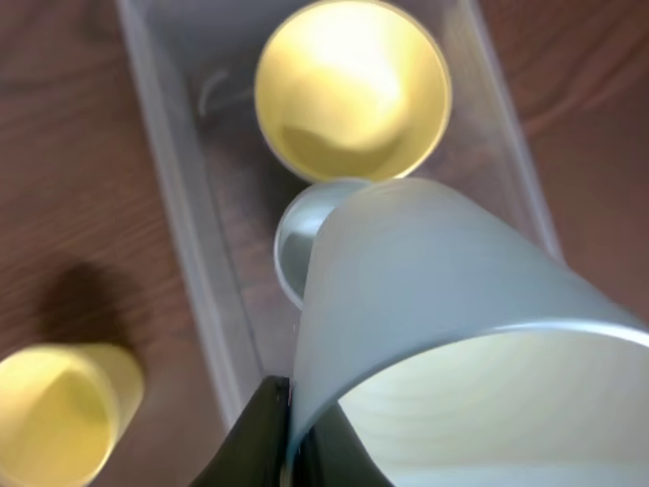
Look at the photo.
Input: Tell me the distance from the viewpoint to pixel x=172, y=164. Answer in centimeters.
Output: Approx. 31.4 centimetres.
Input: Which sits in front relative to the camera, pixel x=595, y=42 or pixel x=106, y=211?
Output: Pixel x=106, y=211.
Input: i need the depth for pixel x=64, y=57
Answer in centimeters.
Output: Approx. 31.2 centimetres.
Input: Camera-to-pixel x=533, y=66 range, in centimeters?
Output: Approx. 35.2 centimetres.
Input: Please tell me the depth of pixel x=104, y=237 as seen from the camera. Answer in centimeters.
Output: Approx. 30.4 centimetres.
